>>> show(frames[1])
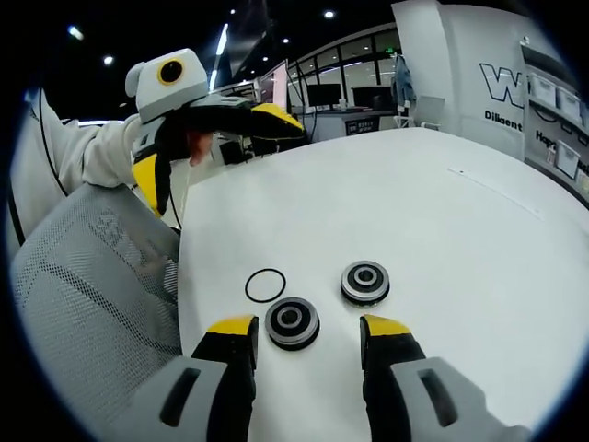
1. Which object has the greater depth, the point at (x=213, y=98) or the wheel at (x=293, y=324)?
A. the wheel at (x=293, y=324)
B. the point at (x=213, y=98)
B. the point at (x=213, y=98)
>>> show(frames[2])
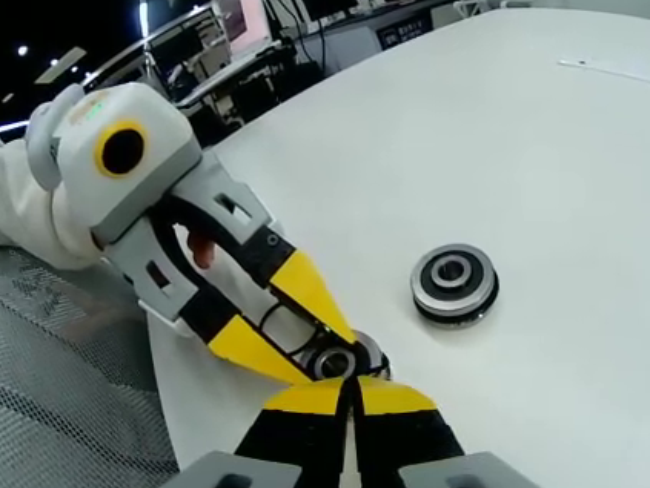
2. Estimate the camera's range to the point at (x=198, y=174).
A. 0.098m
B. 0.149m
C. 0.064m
B. 0.149m
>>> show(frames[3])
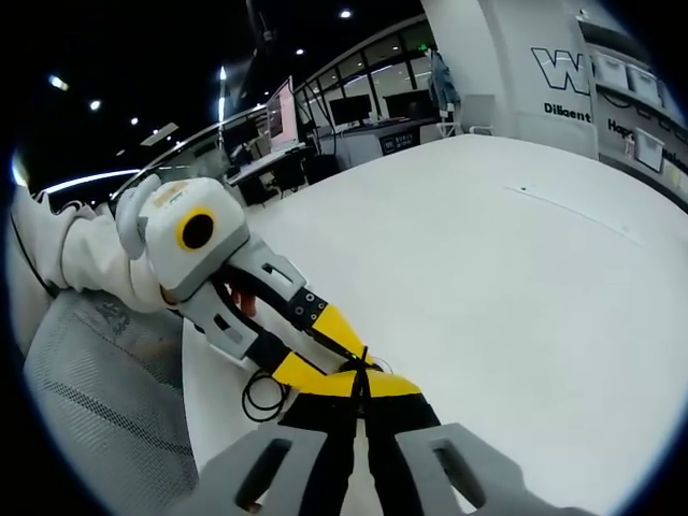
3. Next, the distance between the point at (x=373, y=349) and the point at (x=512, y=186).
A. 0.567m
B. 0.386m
B. 0.386m
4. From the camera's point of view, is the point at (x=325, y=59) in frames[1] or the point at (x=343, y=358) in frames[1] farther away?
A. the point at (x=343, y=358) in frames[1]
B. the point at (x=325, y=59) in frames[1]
B. the point at (x=325, y=59) in frames[1]
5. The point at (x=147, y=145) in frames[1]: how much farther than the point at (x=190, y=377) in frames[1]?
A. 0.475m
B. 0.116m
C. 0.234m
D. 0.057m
D. 0.057m
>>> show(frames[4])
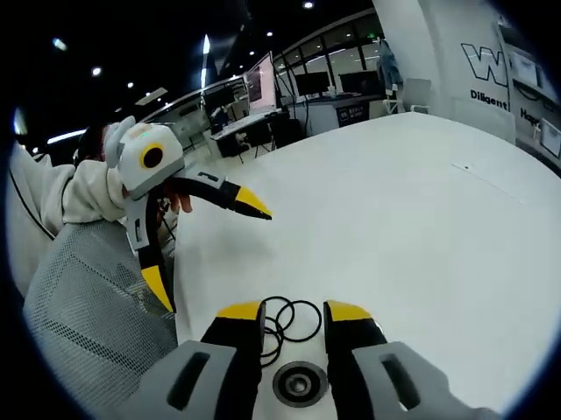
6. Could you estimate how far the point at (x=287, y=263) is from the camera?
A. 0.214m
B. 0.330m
A. 0.214m
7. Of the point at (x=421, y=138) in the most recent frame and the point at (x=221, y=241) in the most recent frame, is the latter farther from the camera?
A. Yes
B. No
B. No
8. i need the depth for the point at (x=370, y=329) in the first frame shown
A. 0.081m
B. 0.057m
A. 0.081m
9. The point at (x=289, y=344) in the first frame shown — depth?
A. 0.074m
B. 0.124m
B. 0.124m
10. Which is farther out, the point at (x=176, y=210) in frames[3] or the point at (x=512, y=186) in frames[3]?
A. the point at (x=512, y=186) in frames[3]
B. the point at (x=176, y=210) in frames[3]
A. the point at (x=512, y=186) in frames[3]
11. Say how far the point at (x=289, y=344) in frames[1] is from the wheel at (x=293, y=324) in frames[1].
0.016m
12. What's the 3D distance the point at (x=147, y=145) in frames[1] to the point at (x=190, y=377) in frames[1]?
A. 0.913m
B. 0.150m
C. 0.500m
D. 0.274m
B. 0.150m
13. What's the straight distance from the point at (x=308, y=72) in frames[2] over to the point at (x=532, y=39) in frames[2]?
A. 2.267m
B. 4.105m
A. 2.267m
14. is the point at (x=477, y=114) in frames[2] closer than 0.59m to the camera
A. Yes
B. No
A. Yes
